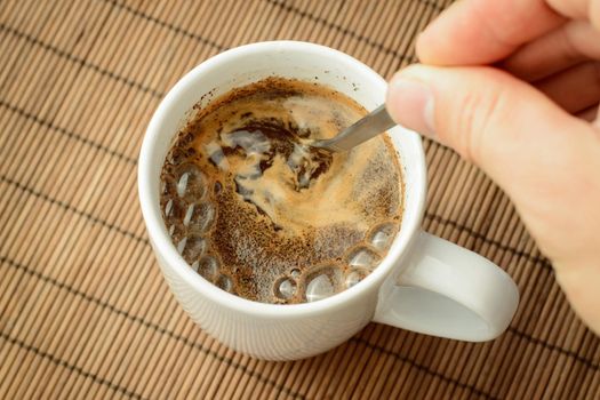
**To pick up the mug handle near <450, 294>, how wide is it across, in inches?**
1.5 inches.

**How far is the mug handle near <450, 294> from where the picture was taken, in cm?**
36.3 centimeters.

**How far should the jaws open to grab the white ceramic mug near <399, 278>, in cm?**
8.2 centimeters.

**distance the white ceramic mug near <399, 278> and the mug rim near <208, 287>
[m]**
0.057 meters.

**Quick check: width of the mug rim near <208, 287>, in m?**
0.081 meters.

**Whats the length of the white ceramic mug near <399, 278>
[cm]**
11.8 centimeters.

